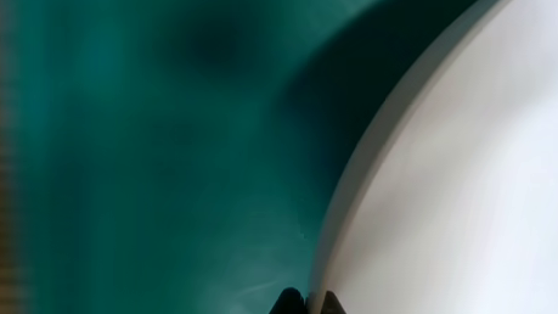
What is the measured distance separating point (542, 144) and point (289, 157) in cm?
8.8

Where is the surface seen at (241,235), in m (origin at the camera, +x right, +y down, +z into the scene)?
(-0.013, 0.028, 0.142)

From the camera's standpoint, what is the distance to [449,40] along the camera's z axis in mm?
119

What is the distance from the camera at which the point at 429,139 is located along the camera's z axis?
4.79 inches

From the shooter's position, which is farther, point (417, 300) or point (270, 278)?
point (270, 278)

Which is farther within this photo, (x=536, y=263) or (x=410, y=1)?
(x=536, y=263)

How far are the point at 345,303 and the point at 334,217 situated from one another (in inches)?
1.25

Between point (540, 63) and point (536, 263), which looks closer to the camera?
point (540, 63)

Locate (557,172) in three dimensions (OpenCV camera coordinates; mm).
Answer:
(101, 5, 135)

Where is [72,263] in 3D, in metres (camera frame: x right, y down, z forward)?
(-0.074, 0.039, 0.147)

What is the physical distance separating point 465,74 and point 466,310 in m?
0.083

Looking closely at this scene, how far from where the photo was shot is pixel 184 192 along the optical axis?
13.8cm

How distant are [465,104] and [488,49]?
18 mm

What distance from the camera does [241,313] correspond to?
0.498ft

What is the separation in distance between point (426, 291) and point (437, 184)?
0.119 ft

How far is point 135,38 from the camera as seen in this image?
123 mm

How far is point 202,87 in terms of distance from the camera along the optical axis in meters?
0.127

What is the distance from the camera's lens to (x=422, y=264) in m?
0.125

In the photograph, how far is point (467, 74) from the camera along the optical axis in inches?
4.67

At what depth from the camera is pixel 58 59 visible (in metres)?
0.125

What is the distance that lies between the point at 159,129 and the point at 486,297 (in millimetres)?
131
